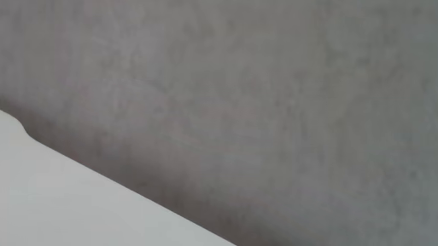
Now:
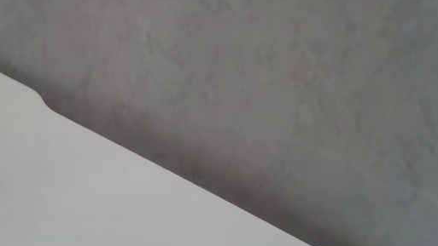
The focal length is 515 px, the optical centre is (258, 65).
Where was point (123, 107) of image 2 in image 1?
[105, 135]
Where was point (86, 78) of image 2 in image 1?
[68, 105]
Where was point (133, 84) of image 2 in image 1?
[116, 111]
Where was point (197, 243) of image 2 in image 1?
out of view
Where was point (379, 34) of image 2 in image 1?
[360, 62]
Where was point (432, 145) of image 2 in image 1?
[414, 174]
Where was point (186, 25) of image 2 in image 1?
[169, 52]
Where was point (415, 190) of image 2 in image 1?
[398, 218]
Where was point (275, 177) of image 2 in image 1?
[258, 206]
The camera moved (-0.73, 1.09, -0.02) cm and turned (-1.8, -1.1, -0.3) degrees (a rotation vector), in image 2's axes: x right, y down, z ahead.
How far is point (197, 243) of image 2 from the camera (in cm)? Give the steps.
Same point in image 1: out of view, so can't triangulate
Estimated depth ≈ 43.8 cm
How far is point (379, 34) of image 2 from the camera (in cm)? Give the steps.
Same point in image 1: (360, 62)
Lens distortion: small
With the camera's turn undone = (360, 62) rotated by (1.8, 1.1, 0.3) degrees = (370, 46)
Disparity in y = 46 - 34 = 12 px
Pixels from centre = 46 - 65 = -19 px
Depth = (focal length × move down - pixels from centre × move ahead) / disparity = (515 × 1.09 - (-19) × (-0.02)) / 12 = (561.35 - 0.38) / 12 = 560.97 / 12 = 46.7 cm
